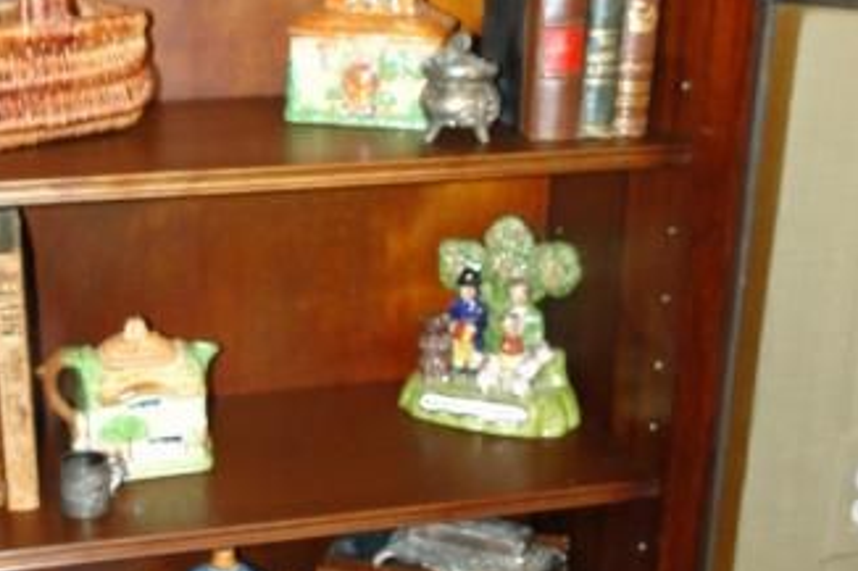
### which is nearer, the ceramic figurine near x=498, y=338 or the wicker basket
The wicker basket.

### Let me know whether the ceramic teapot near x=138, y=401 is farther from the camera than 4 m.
No.

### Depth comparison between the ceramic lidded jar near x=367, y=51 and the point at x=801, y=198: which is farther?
The point at x=801, y=198.

